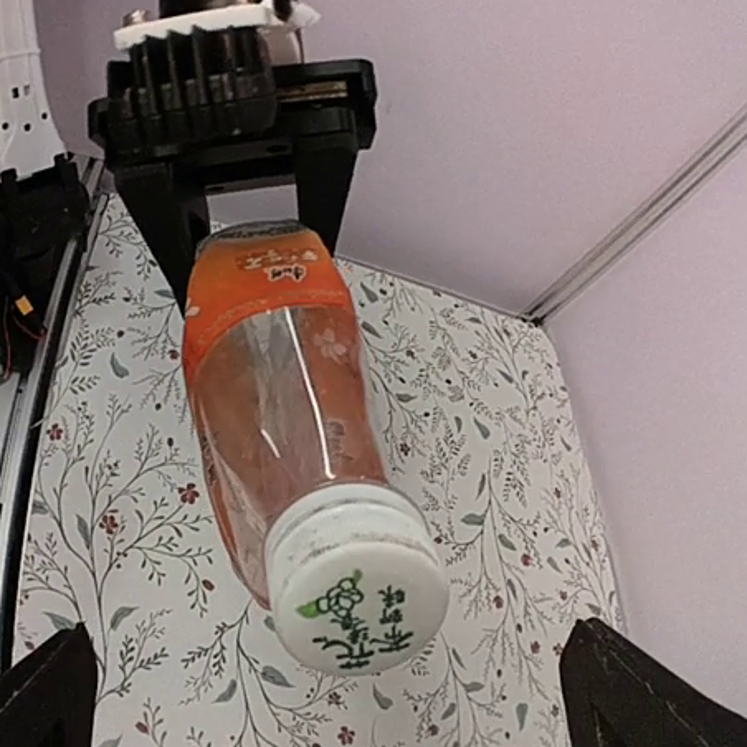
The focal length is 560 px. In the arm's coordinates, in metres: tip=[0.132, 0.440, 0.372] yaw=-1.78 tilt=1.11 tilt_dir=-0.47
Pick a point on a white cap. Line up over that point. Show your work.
White cap: pixel (357, 584)
Where the gripper would land: (328, 663)
Gap right in the picture: about -0.005 m (as if seen from straight overhead; perspective puts the point's pixel right of the landing spot)
Gap up in the picture: about 0.011 m
Picture right, in the arm's axes = (cos(yaw), sin(yaw)) = (cos(-1.78), sin(-1.78)) = (-0.208, -0.978)
Picture up, in the arm's axes = (-sin(yaw), cos(yaw)) = (0.978, -0.208)
Move = gap right * picture right + gap up * picture up = -0.005 * (-0.208, -0.978) + 0.011 * (0.978, -0.208) = (0.012, 0.003) m
New position = tip + move = (0.132, 0.440) + (0.012, 0.003) = (0.144, 0.443) m
Length of the move = sqrt(0.012^2 + 0.003^2) = 0.012 m
Lined up before the move (within 0.02 m)? 0.012 < 0.02, so yes
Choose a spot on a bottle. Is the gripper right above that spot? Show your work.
Bottle: pixel (328, 544)
Where the gripper would land: (328, 663)
Gap right in the picture: about -0.011 m
Gap up in the picture: about 0.016 m
Picture right, in the arm's axes = (cos(yaw), sin(yaw)) = (cos(-1.78), sin(-1.78)) = (-0.208, -0.978)
Picture up, in the arm's axes = (-sin(yaw), cos(yaw)) = (0.978, -0.208)
Move = gap right * picture right + gap up * picture up = -0.011 * (-0.208, -0.978) + 0.016 * (0.978, -0.208) = (0.018, 0.007) m
New position = tip + move = (0.132, 0.440) + (0.018, 0.007) = (0.150, 0.447) m
Length of the move = sqrt(0.018^2 + 0.007^2) = 0.019 m
Lined up (within 0.02 m)? 0.019 < 0.02, so yes
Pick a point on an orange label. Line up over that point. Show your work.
Orange label: pixel (255, 270)
Where the gripper would land: (328, 663)
Gap right in the picture: about -0.020 m
Gap up in the picture: about 0.086 m
Picture right, in the arm's axes = (cos(yaw), sin(yaw)) = (cos(-1.78), sin(-1.78)) = (-0.208, -0.978)
Picture up, in the arm's axes = (-sin(yaw), cos(yaw)) = (0.978, -0.208)
Move = gap right * picture right + gap up * picture up = -0.020 * (-0.208, -0.978) + 0.086 * (0.978, -0.208) = (0.088, 0.002) m
New position = tip + move = (0.132, 0.440) + (0.088, 0.002) = (0.220, 0.442) m
Length of the move = sqrt(0.088^2 + 0.002^2) = 0.088 m
Lined up before the move (within 0.02 m)? 0.088 >= 0.02, so no
